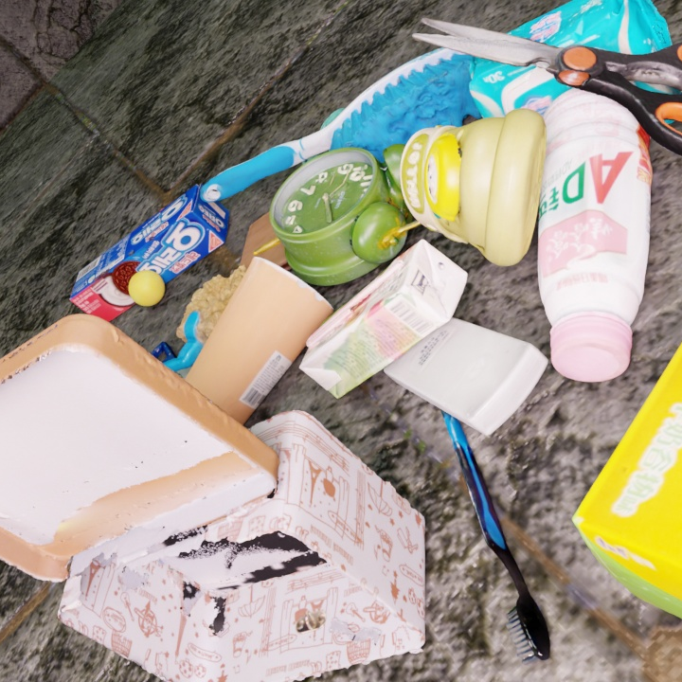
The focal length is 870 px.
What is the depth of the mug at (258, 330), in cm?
69.8
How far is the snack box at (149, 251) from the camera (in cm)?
99.6
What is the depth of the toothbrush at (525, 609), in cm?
47.4
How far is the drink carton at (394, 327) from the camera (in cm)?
58.9
